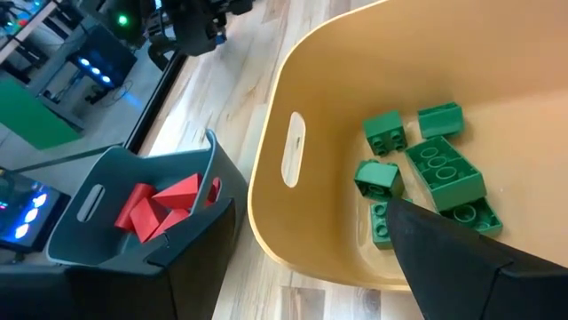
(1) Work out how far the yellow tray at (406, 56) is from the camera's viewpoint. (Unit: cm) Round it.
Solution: Somewhere near 23 cm.
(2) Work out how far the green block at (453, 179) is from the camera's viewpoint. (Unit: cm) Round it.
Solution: Somewhere near 19 cm.
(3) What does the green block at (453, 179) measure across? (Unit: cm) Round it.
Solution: Just about 3 cm.
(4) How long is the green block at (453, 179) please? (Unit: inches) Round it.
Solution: Roughly 2 in.
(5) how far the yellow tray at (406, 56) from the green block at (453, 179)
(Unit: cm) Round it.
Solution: They're about 10 cm apart.
